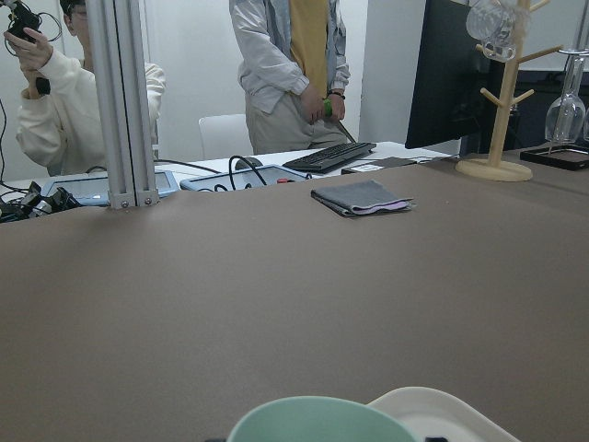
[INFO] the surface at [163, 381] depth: 30 cm.
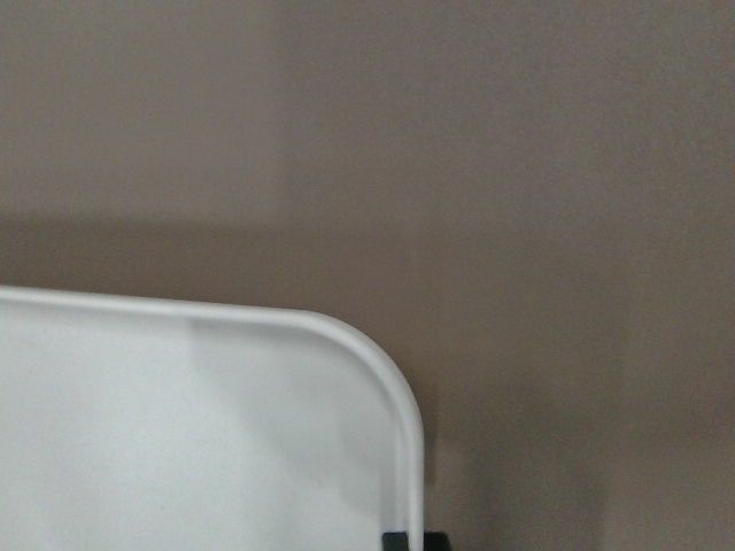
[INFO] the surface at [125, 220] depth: 20 cm.
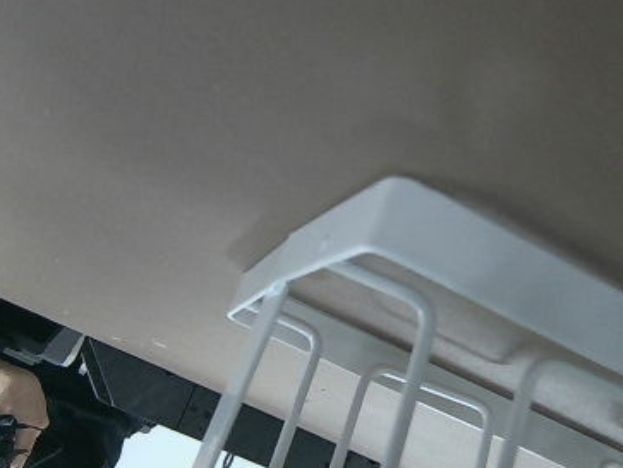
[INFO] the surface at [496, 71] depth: 10 cm.
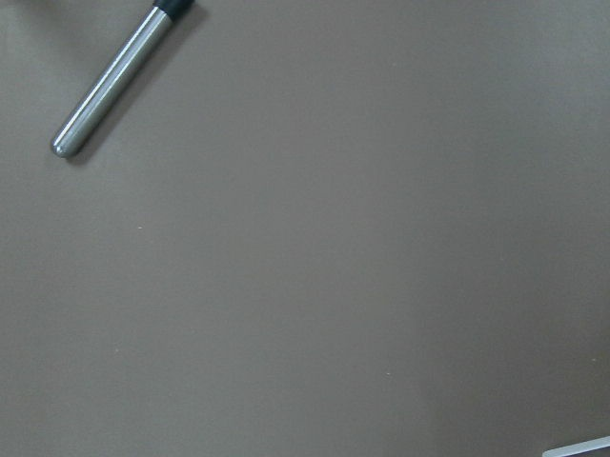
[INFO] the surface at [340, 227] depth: 42 cm.
